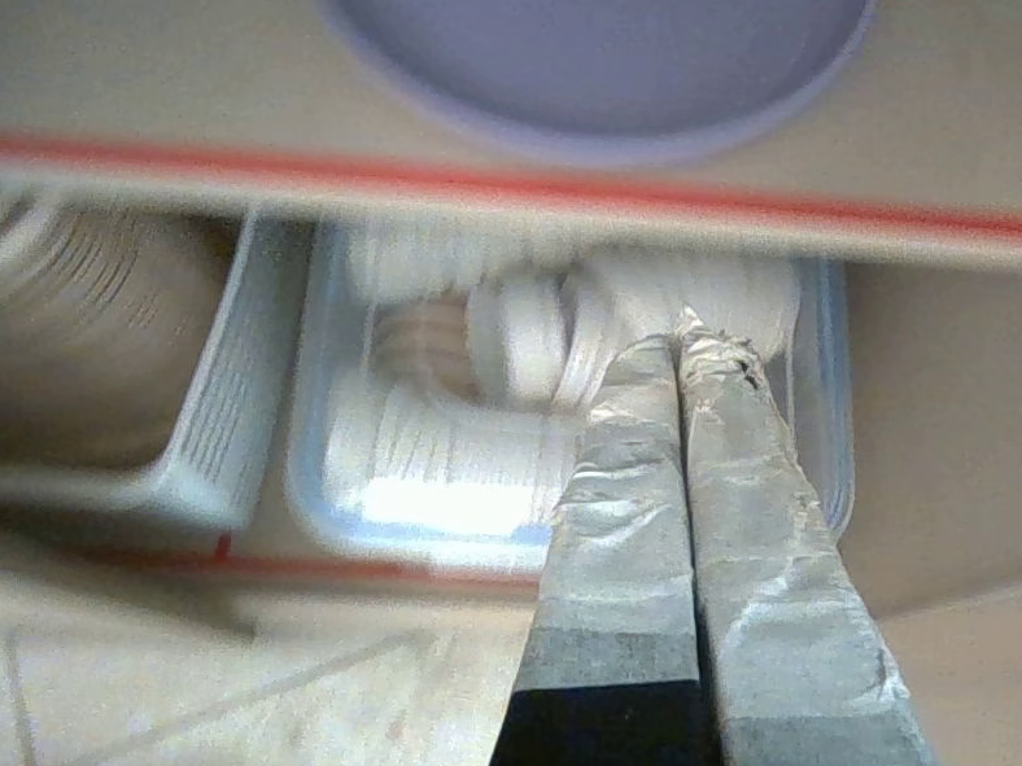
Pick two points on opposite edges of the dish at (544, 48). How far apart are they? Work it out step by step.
Actual size ≈ 16.9 cm
Endpoints: (353, 48), (857, 48)
Size in pixels = 857 − 353 = 504 px
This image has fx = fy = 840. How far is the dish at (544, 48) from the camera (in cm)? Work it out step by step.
Distance = focal length × actual size / size in pixels = 840 × 16.9 / 504 = 28.2 cm
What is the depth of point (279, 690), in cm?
66.1
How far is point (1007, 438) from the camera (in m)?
0.349
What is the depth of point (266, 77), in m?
0.270
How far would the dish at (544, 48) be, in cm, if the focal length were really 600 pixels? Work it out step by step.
Distance = focal length × actual size / size in pixels = 600 × 16.9 / 504 = 20.1 cm
